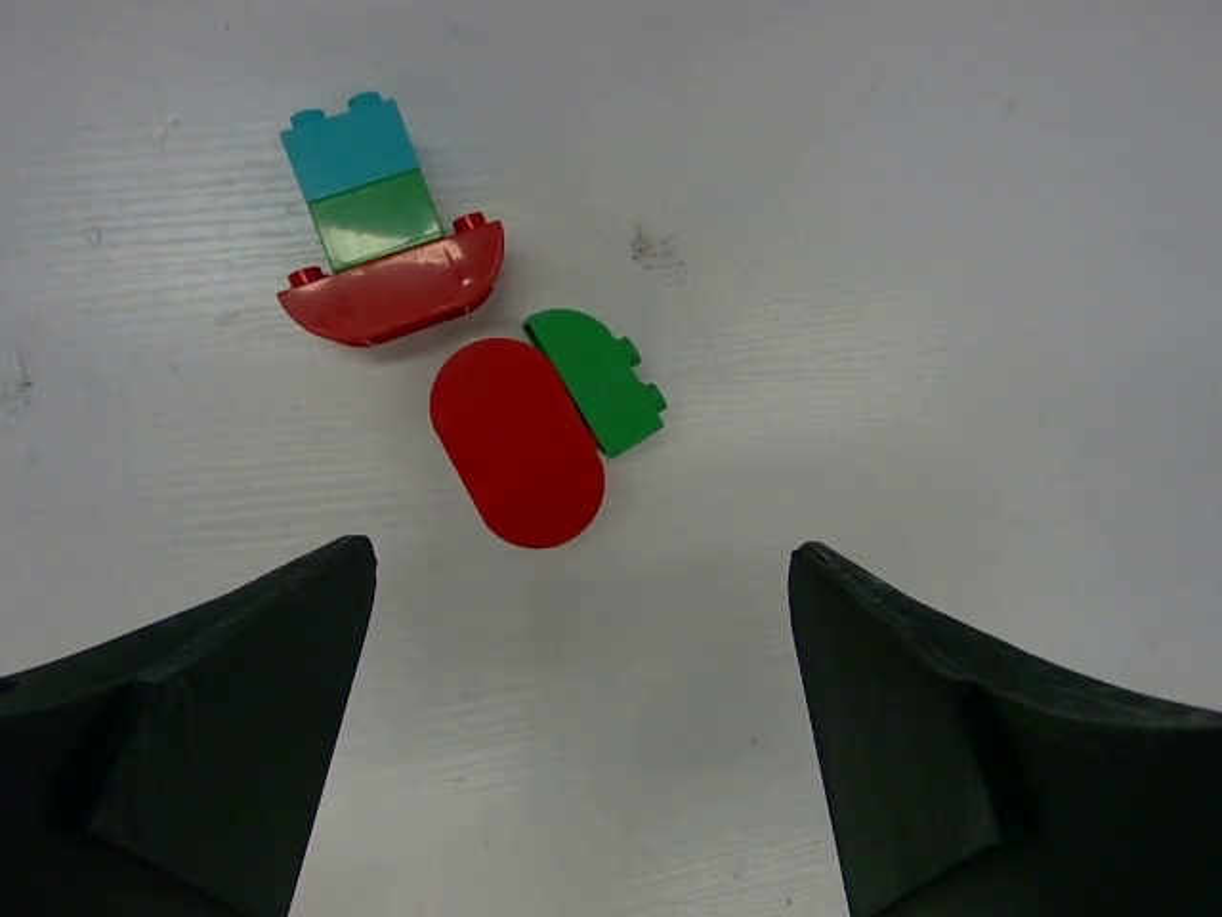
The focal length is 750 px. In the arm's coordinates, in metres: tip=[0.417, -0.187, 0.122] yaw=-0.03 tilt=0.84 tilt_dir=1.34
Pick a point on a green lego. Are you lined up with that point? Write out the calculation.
Green lego: pixel (621, 405)
Where the gripper would land if lowered straight down: (532, 512)
Gap right in the image ~ 0.025 m
Gap up in the image ~ 0.031 m
Image right, in the arm's axes = (cos(yaw), sin(yaw)) = (cos(-0.03), sin(-0.03)) = (1.000, -0.030)
Image up, in the arm's axes = (-sin(yaw), cos(yaw)) = (0.030, 1.000)
Move = gap right * image right + gap up * image up = 0.025 * (1.000, -0.030) + 0.031 * (0.030, 1.000) = (0.026, 0.030) m
Goal = tip + move = (0.417, -0.187) + (0.026, 0.030) = (0.443, -0.157) m
Distance to move = sqrt(0.026**2 + 0.030**2) = 0.040 m
Lined up (within 0.02 m)? 0.040 >= 0.02, so no
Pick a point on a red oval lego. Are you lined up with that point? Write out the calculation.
Red oval lego: pixel (516, 438)
Where the gripper would land if lowered straight down: (532, 512)
Gap right in the image ~ -0.006 m
Gap up in the image ~ 0.021 m
Image right, in the arm's axes = (cos(yaw), sin(yaw)) = (cos(-0.03), sin(-0.03)) = (1.000, -0.030)
Image up, in the arm's axes = (-sin(yaw), cos(yaw)) = (0.030, 1.000)
Move = gap right * image right + gap up * image up = -0.006 * (1.000, -0.030) + 0.021 * (0.030, 1.000) = (-0.005, 0.021) m
Goal = tip + move = (0.417, -0.187) + (-0.005, 0.021) = (0.412, -0.166) m
Distance to move = sqrt((-0.005)**2 + 0.021**2) = 0.022 m
Lined up (within 0.02 m)? 0.022 >= 0.02, so no
